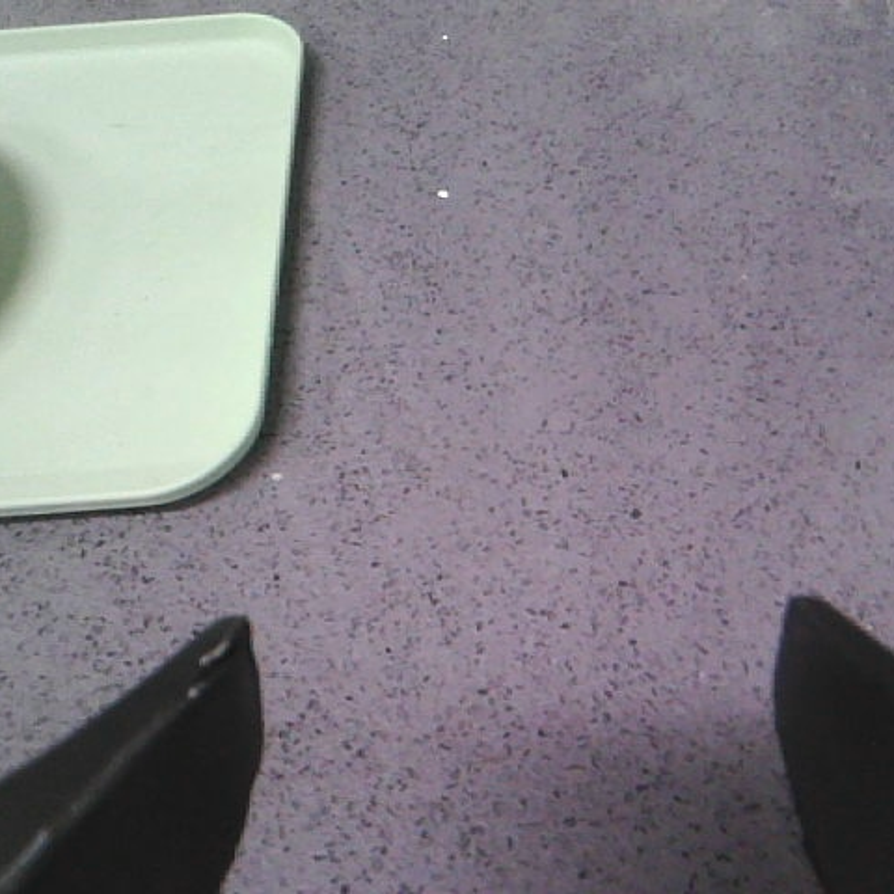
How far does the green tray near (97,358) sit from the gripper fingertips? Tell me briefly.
The gap from the gripper tips to the green tray near (97,358) is around 27.2 centimeters.
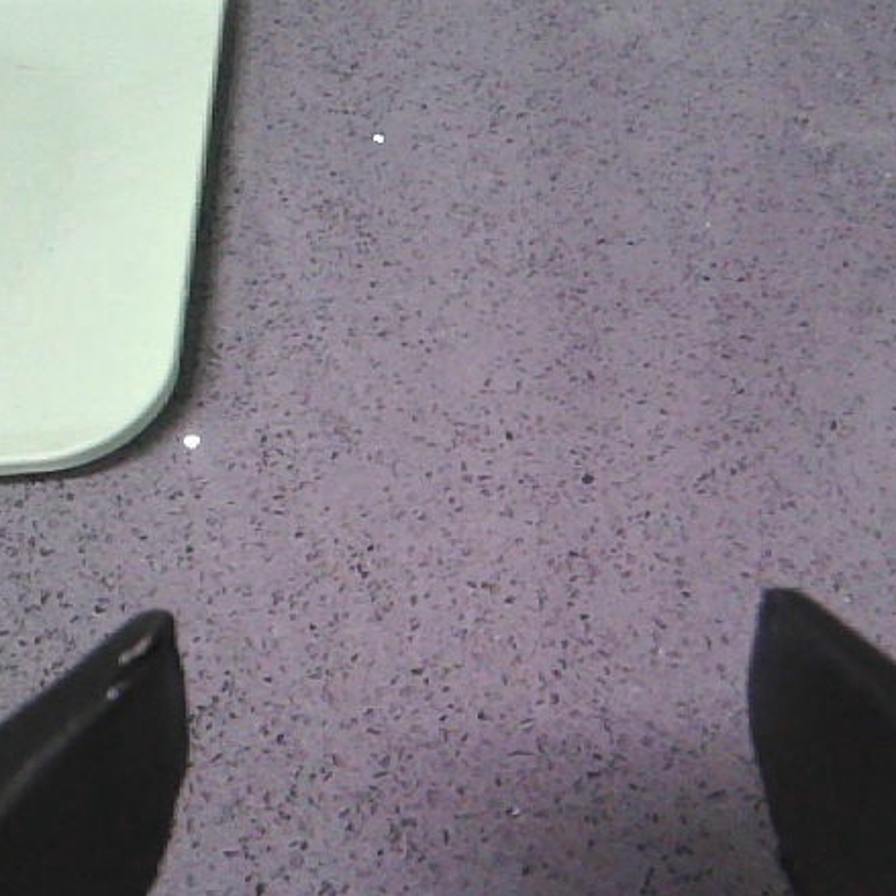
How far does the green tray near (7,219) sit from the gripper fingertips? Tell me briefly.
The gap from the gripper tips to the green tray near (7,219) is around 30.9 centimeters.
